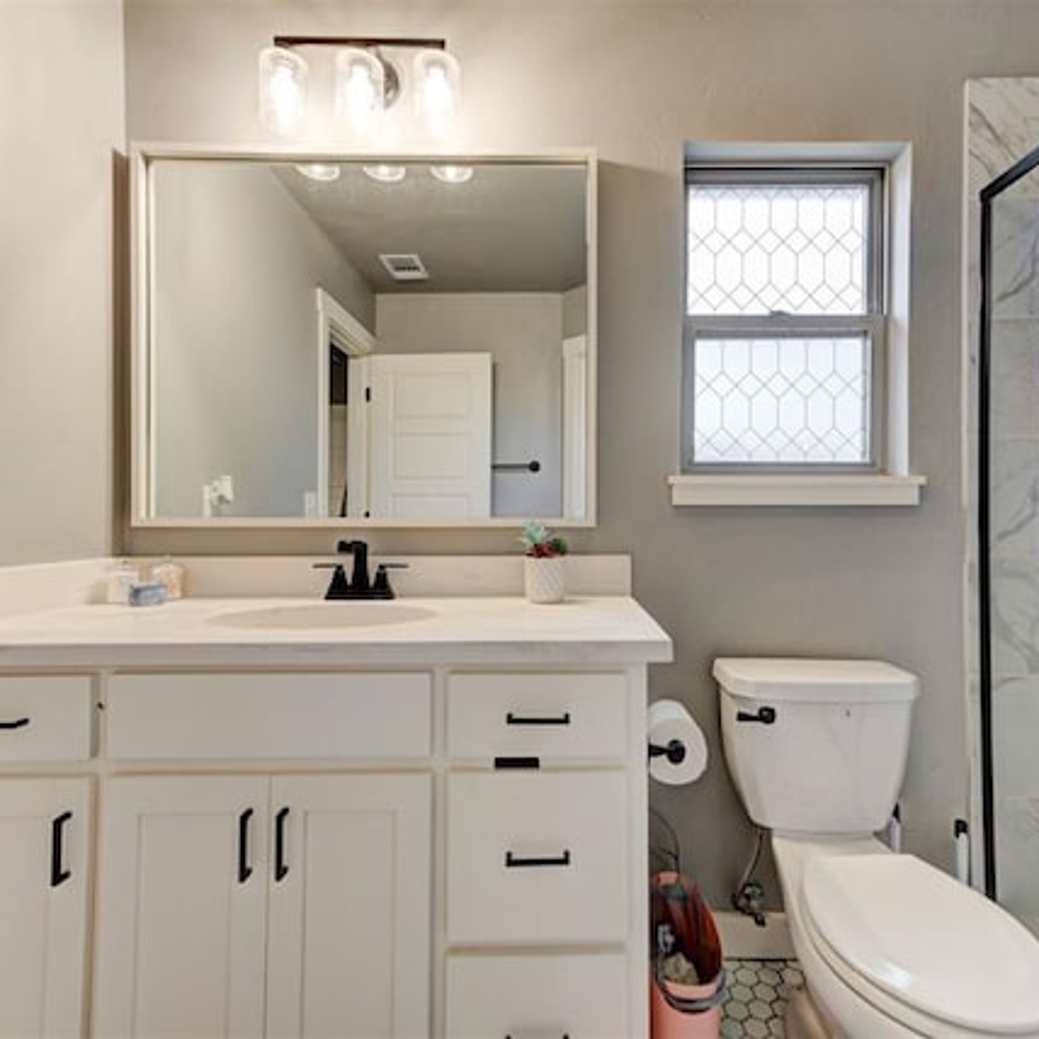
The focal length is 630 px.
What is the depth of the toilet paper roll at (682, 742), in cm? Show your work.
Opposite edges: (676, 700), (676, 786)
Real size ≈ 16.2 cm
Size in pixels = 786 − 700 = 86 px
Depth = focal length × real size ÷ size in pixels = 630 × 16.2 ÷ 86 = 118.7 cm
